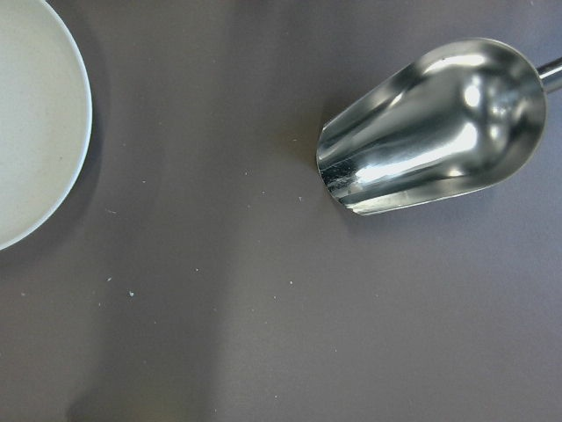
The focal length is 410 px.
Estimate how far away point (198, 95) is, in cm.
29.6
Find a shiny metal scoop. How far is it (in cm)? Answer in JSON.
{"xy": [451, 125], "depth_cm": 27.7}
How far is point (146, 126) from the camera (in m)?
0.296
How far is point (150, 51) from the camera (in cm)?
29.4
